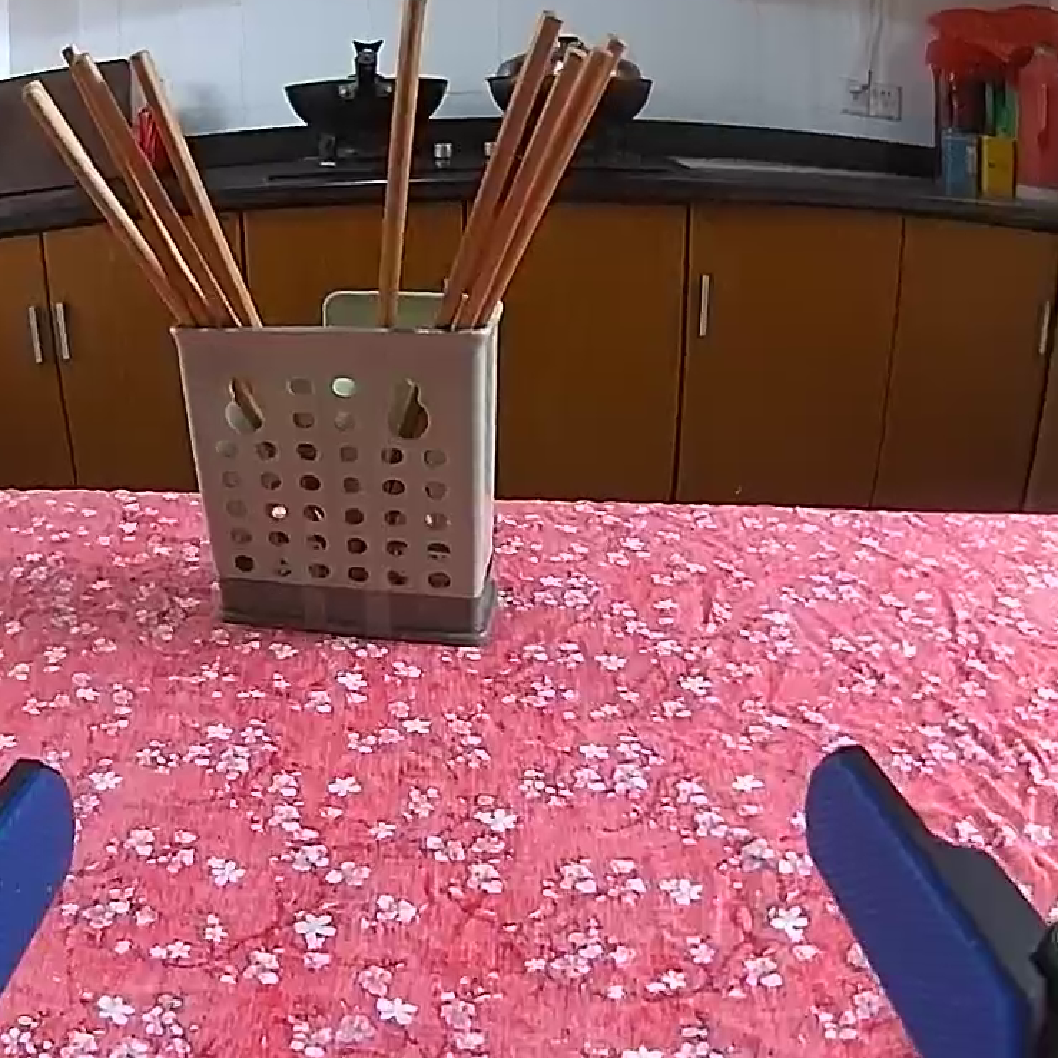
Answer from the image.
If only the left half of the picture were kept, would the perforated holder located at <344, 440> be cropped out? no
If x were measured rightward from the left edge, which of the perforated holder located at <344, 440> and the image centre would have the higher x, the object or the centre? the centre
